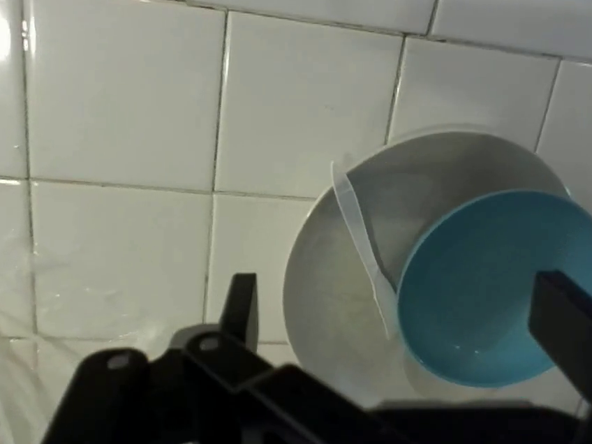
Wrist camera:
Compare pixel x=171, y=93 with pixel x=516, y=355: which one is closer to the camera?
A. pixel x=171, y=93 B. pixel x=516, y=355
A

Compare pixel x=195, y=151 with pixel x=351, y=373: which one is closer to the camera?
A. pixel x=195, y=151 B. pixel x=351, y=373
A

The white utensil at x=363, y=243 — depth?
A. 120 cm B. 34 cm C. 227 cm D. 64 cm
B

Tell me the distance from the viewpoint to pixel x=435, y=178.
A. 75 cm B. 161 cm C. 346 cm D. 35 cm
D

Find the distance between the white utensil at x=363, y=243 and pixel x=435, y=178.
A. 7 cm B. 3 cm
A

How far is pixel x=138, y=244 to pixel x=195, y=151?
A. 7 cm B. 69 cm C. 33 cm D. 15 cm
A

